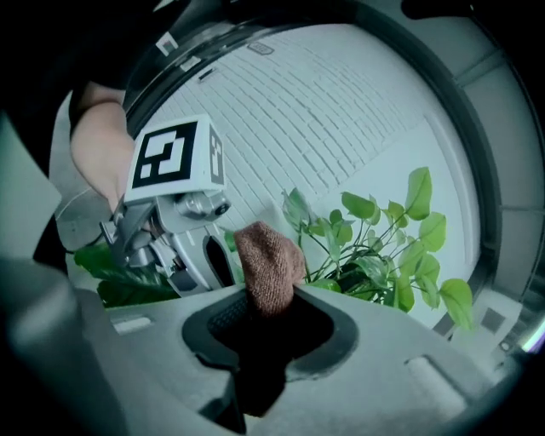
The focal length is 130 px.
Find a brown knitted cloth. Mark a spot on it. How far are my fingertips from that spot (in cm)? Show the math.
Where the fingertips would meet: at (266, 278), depth ≈ 10.7 cm
Brown knitted cloth: at (273, 262), depth ≈ 8.6 cm
Forward = object depth - fingertip depth = 8.6 - 10.7 = -2.1 cm
Right of the fingertips ≈ 0.7 cm
Down from the fingertips ≈ -2.2 cm
Straight-line distance = √(forward² + right² + down²) = √((-2.1)² + 0.7² + (-2.2)²) = 3.1 cm
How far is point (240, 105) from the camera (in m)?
0.60
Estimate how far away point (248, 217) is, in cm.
65.6
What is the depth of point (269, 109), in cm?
59.3
